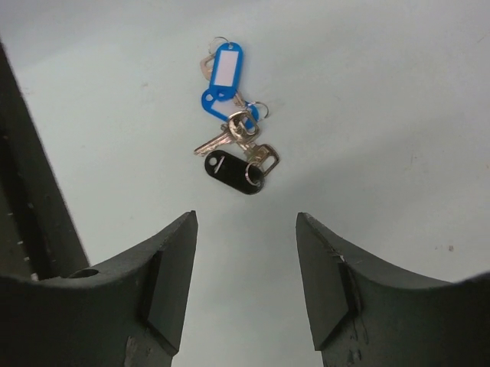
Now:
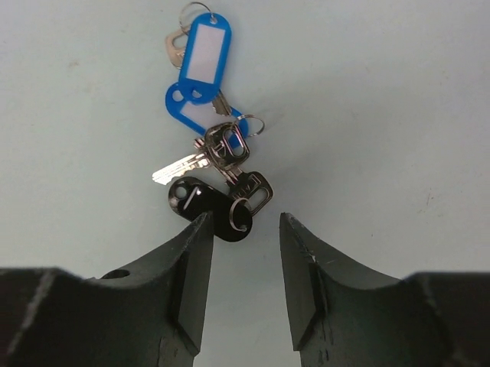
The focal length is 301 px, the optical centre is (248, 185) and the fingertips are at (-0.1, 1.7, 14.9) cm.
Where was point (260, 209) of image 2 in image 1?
[270, 171]
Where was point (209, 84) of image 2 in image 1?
[229, 87]
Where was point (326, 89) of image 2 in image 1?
[315, 82]
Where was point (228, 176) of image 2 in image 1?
[245, 148]
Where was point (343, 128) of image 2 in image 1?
[331, 108]
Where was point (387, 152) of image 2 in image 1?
[370, 124]
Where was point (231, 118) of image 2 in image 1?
[246, 108]
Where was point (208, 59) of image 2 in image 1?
[228, 71]
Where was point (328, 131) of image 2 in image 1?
[319, 111]
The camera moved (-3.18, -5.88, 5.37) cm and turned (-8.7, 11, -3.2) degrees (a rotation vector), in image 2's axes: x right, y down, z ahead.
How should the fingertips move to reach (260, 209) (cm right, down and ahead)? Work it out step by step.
In image 1: (270, 171)
Lens distortion: small
Corrected for the turn = (270, 171) rotated by (8.7, -11, 3.2) degrees = (214, 124)
Shift in y = 124 - 209 = -85 px
Pixels from centre = 124 - 185 = -61 px
Depth = (focal length · move down - pixels from centre · move ahead) / shift = (301 · (-5.88) - (-61) · 5.37) / (-85) = (-1769.88 - (-327.57)) / (-85) = -1442.31 / (-85) = 17.0 cm
Right of the camera = (x - centre x) · depth / focal length = (260 - 248) · 17.0 / 301 = 0.7 cm
Down from the camera = (y - centre y) · depth / focal length = (209 - 185) · 17.0 / 301 = 1.4 cm
From the fingertips = (right, down, depth) - fingertips = (0.7, 1.4, 17.0) - (-0.1, 1.7, 14.9) = (0.8, -0.3, 2.1) cm
Between the fingers? maybe
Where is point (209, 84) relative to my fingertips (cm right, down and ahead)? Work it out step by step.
In image 1: (229, 87)
Lens distortion: small
Corrected for the turn = (229, 87) rotated by (8.7, -11, 3.2) degrees = (174, 27)
Shift in y = 27 - 84 = -57 px
Pixels from centre = 27 - 185 = -158 px
Depth = (focal length · move down - pixels from centre · move ahead) / shift = (301 · (-5.88) - (-158) · 5.37) / (-57) = (-1769.88 - (-848.46)) / (-57) = -921.42 / (-57) = 16.2 cm
Right of the camera = (x - centre x) · depth / focal length = (209 - 248) · 16.2 / 301 = -2.1 cm
Down from the camera = (y - centre y) · depth / focal length = (84 - 185) · 16.2 / 301 = -5.4 cm
From the fingertips = (right, down, depth) - fingertips = (-2.1, -5.4, 16.2) - (-0.1, 1.7, 14.9) = (-2.0, -7.1, 1.3) cm
Between the fingers? no
